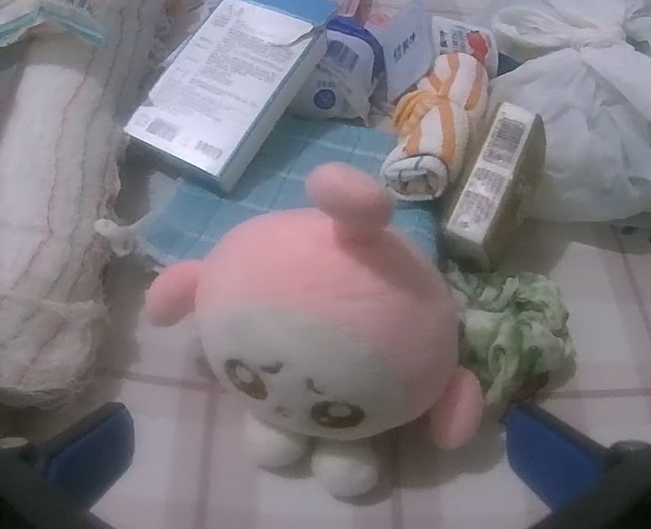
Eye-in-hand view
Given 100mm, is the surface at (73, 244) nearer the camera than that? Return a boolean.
False
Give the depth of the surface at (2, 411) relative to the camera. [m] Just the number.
0.206
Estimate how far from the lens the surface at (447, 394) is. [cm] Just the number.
21.2
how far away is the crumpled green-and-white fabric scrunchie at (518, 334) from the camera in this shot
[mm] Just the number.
226
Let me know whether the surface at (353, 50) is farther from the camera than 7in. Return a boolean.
True
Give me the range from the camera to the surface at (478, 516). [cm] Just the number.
21.6
